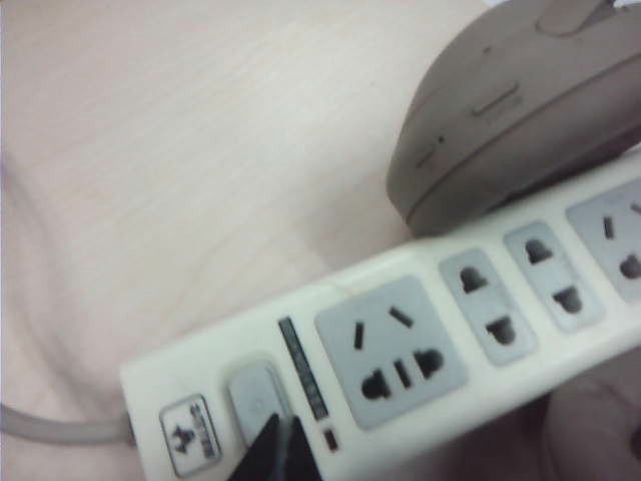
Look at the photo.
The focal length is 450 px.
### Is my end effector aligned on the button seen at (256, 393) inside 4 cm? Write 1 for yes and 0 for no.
1

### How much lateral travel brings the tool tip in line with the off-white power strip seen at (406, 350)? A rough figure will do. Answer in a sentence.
My estimate is 3 cm to the right.

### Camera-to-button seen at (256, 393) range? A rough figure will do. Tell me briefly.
Maybe 12 cm.

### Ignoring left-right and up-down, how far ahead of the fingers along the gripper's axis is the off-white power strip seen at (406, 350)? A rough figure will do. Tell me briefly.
Roughly 3 cm.

